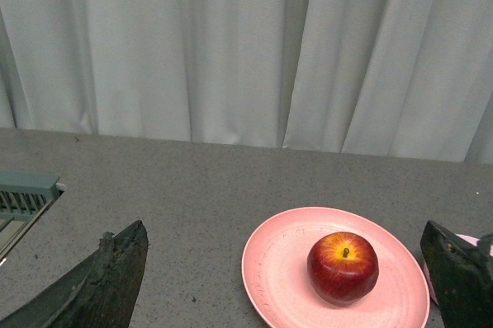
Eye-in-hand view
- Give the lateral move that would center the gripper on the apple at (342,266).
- Right by 9.0 centimeters.
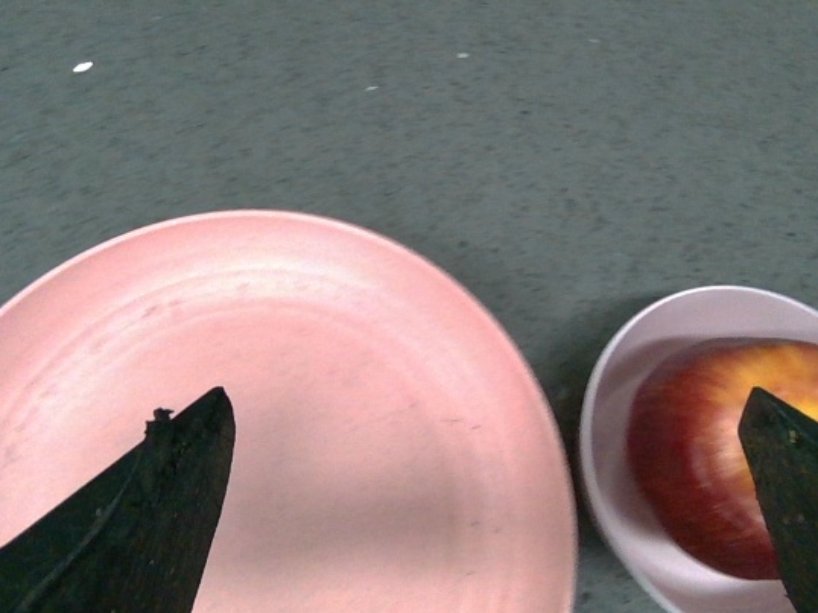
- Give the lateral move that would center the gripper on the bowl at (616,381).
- Right by 6.1 centimeters.
